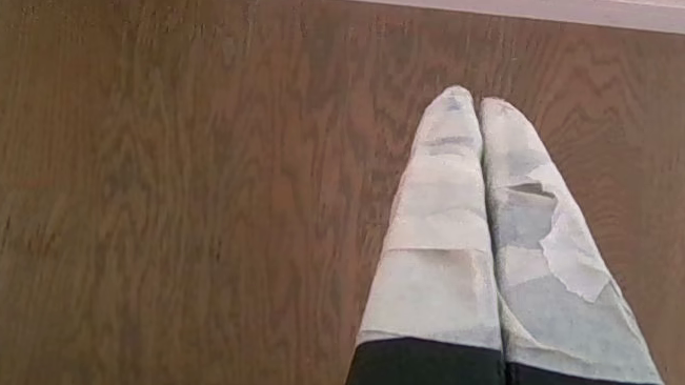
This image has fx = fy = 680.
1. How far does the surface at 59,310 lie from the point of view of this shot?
634 mm
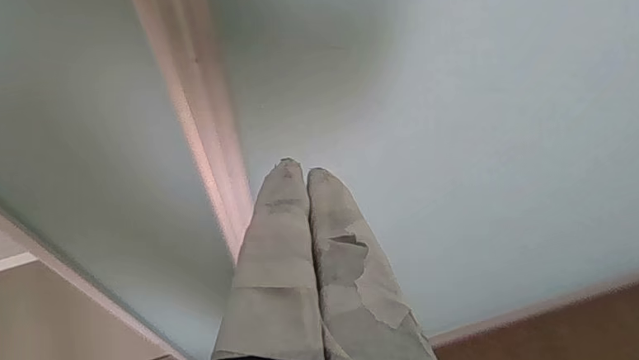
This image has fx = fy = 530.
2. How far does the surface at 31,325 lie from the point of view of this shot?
812 mm
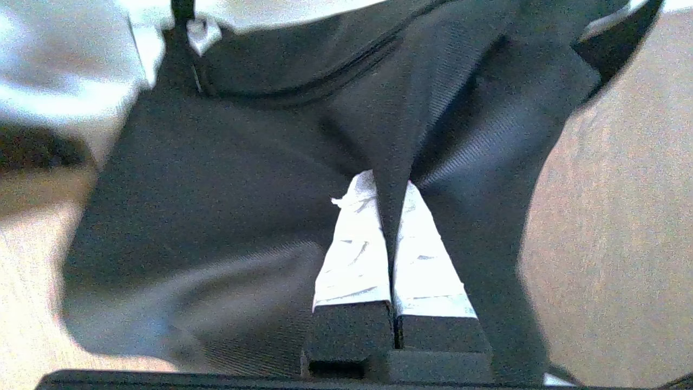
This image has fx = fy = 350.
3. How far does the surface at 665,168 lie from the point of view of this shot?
901 mm
